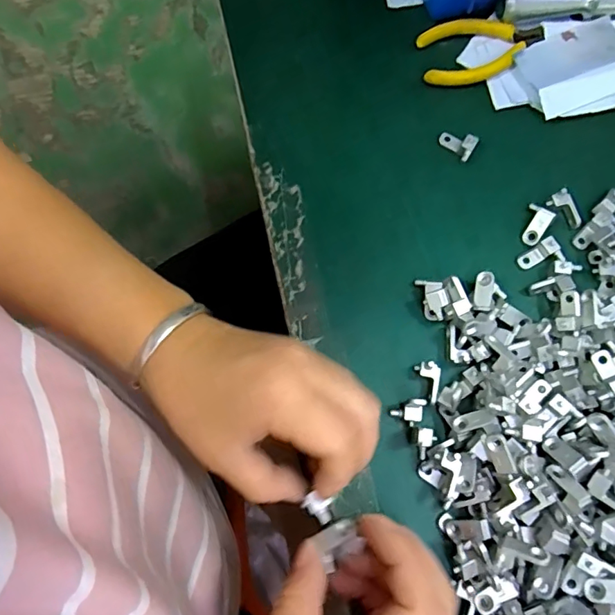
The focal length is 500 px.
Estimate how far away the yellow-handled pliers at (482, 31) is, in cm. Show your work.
Edge pixels: (423, 80), (542, 29)
Actual span across the view ≈ 8.7 cm
Span in the image = √((542 - 423)² + (80 - 29)²) = 129 px
Depth = focal length · actual span / span in the image = 500 · 8.7 / 129 = 33.7 cm
